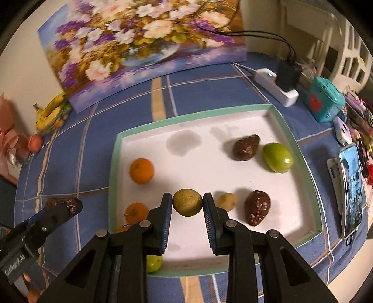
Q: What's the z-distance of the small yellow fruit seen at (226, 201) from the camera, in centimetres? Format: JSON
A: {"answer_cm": 16}
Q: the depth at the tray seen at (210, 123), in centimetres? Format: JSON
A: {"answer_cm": 24}
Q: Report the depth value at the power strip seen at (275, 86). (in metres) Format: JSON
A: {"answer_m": 0.24}
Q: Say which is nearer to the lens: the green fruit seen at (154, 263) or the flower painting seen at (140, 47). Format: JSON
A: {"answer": "green fruit"}
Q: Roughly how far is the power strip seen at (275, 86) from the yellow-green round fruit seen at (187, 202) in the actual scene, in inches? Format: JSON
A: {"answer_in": 12}
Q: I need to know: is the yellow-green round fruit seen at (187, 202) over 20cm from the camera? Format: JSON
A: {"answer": false}
